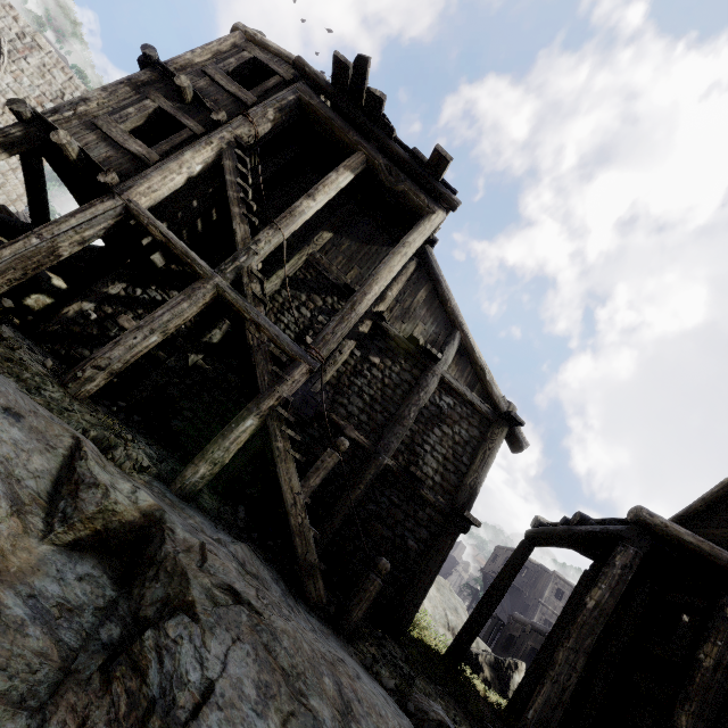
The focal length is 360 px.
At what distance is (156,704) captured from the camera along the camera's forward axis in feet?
9.96

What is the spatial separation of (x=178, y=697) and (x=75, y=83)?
22.3m

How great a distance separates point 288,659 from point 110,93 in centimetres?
1043

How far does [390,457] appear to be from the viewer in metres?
8.97

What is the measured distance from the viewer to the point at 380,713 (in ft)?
12.7

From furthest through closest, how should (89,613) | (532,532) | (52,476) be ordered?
(532,532) > (52,476) > (89,613)

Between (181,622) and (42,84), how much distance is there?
21.6 meters

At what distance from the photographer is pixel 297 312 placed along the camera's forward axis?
31.2 ft

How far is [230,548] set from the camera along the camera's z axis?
5.21 metres

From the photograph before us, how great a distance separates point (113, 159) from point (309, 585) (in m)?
8.75

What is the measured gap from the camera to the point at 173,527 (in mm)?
4586

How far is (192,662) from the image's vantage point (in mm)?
3348

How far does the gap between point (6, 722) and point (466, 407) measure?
9291mm

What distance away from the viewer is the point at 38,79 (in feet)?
49.3

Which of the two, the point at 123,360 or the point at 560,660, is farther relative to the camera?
the point at 560,660

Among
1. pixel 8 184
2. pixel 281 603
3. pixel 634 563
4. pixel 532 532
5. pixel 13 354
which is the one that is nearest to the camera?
pixel 281 603

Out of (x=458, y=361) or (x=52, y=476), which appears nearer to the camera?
(x=52, y=476)

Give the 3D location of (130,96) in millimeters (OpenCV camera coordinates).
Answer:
(-4964, -5689, 7730)

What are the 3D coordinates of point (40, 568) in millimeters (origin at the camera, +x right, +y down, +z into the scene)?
(-3016, 1903, 3393)

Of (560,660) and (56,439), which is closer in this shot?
(56,439)

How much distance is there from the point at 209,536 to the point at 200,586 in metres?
1.32

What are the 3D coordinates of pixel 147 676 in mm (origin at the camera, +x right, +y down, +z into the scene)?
(-1913, 2756, 3213)

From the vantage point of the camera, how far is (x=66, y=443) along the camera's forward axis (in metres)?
4.31
